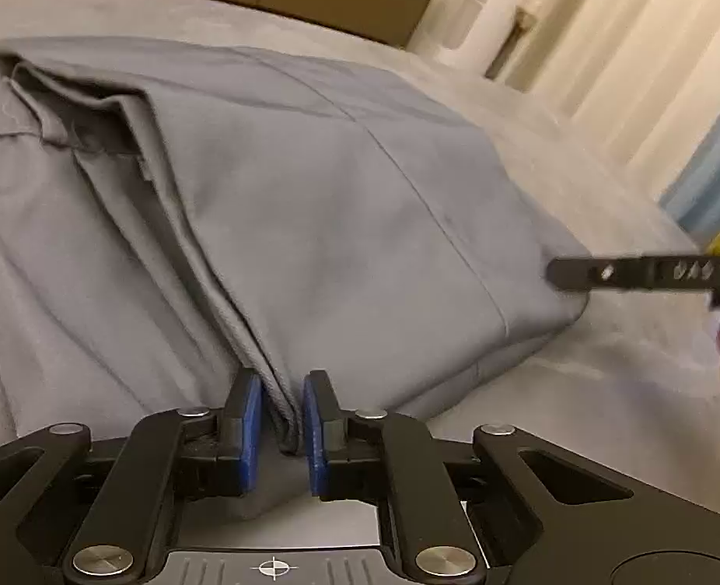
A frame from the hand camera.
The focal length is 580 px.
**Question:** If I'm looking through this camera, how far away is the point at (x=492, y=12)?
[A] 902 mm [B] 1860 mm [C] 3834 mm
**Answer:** B

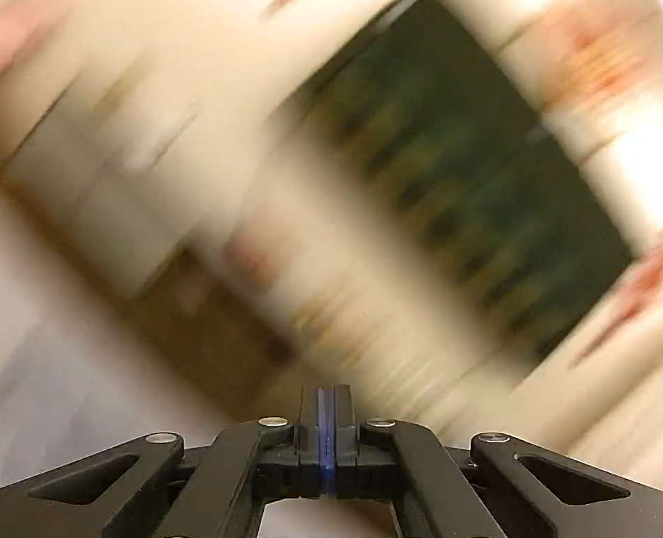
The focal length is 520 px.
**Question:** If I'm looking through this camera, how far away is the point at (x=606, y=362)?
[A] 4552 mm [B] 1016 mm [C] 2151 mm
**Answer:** C

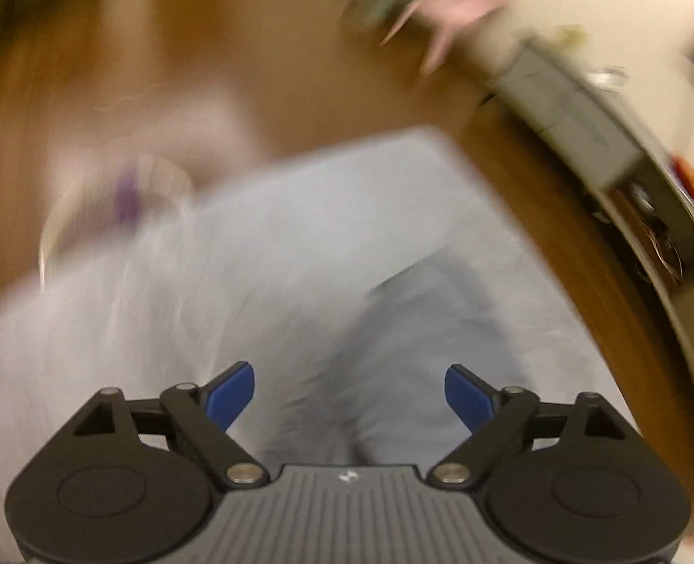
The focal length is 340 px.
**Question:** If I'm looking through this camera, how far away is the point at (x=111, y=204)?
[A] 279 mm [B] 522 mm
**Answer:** B

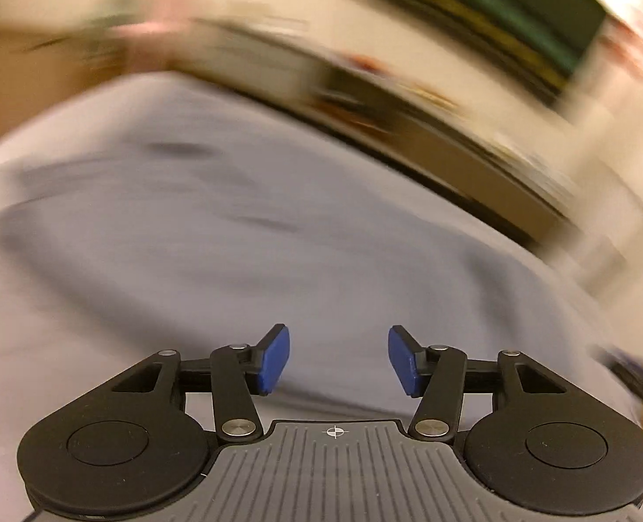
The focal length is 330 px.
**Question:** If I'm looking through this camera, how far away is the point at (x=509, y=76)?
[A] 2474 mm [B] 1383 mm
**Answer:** B

